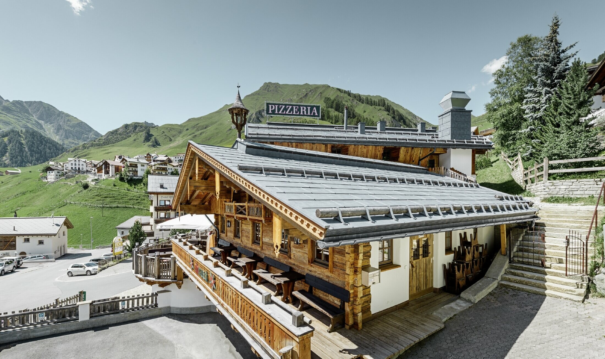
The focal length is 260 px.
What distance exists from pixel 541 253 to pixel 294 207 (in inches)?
436

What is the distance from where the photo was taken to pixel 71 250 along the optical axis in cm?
5016

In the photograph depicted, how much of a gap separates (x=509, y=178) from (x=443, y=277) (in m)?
19.2

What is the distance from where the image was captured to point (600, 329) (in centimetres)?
655

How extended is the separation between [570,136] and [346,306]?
2220cm

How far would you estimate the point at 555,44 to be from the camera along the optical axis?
26406 millimetres

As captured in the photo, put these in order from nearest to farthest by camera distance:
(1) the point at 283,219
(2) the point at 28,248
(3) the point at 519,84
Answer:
1. (1) the point at 283,219
2. (3) the point at 519,84
3. (2) the point at 28,248

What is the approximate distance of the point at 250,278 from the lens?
428 inches

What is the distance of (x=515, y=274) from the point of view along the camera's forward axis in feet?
31.7

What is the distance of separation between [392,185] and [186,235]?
1767 cm

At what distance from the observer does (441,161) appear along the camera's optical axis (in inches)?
733

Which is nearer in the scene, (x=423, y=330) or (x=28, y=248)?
(x=423, y=330)

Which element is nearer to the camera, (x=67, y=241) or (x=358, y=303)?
(x=358, y=303)

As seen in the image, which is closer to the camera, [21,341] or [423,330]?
[423,330]

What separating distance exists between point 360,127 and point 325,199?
54.6 ft

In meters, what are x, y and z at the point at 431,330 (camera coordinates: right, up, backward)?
(3.38, -3.95, -6.77)

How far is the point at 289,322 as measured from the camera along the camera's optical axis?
5.19 meters

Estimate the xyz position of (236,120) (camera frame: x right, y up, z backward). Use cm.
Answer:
(-308, 273, -1198)

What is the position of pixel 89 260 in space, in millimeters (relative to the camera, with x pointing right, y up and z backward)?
(-33144, -12555, -40219)

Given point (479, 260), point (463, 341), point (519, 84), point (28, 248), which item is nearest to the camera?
point (463, 341)

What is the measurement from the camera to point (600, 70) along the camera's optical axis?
23.3 metres

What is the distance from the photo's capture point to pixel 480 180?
25.5 metres

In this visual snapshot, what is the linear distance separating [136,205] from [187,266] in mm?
73897
